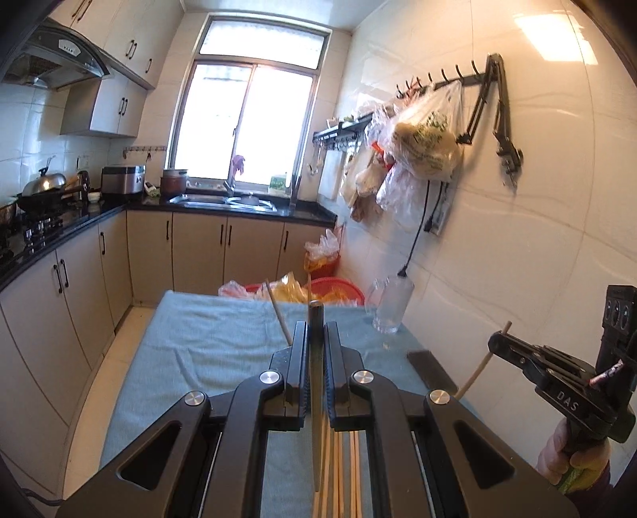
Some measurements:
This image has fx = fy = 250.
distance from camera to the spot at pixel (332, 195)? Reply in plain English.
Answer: 168 centimetres.
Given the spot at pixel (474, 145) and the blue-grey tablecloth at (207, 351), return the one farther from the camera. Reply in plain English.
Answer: The spot at pixel (474, 145) is more distant.
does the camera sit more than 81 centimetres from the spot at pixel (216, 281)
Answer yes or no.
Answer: Yes
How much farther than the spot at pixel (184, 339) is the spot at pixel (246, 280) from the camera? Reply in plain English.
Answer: Estimated 118 centimetres.
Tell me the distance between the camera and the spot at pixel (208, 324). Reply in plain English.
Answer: About 53 centimetres.
